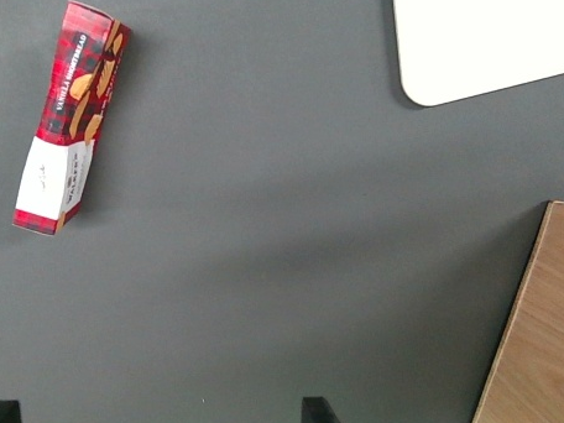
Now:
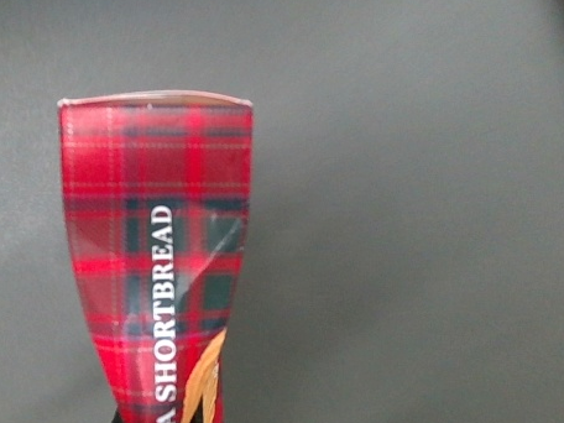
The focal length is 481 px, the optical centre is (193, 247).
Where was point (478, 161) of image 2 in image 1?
[303, 68]
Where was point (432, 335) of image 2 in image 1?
[248, 164]
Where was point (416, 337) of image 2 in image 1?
[239, 161]
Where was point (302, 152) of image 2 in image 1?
[199, 30]
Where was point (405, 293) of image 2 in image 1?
[239, 133]
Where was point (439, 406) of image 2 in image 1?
[242, 207]
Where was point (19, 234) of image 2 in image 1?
[31, 28]
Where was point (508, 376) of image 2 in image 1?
[288, 204]
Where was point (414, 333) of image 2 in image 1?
[239, 159]
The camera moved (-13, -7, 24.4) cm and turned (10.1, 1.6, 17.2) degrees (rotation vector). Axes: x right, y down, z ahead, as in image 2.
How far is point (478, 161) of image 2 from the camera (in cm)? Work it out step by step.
Match in image 1: (303, 68)
Lens distortion: small
Without the rotation = (303, 68) rotated by (-10.1, -1.6, -17.2) degrees = (242, 138)
Disparity in x = 242 − 478 = -236 px
Pixels from centre = 242 − 193 = 49 px
Depth = (focal length × move right − pixels from centre × move ahead) / disparity = (481 × (-13) − 49 × 24.4) / (-236) = (-6253 − 1195.6) / (-236) = -7448.6 / (-236) = 31.6 cm
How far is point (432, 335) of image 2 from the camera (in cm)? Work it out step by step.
Match in image 1: (248, 164)
Lens distortion: small
Without the rotation = (248, 164) rotated by (-10.1, -1.6, -17.2) degrees = (220, 238)
Disparity in x = 220 − 432 = -212 px
Pixels from centre = 220 − 193 = 27 px
Depth = (focal length × move right − pixels from centre × move ahead) / disparity = (481 × (-13) − 27 × 24.4) / (-212) = (-6253 − 658.8) / (-212) = -6911.8 / (-212) = 32.6 cm
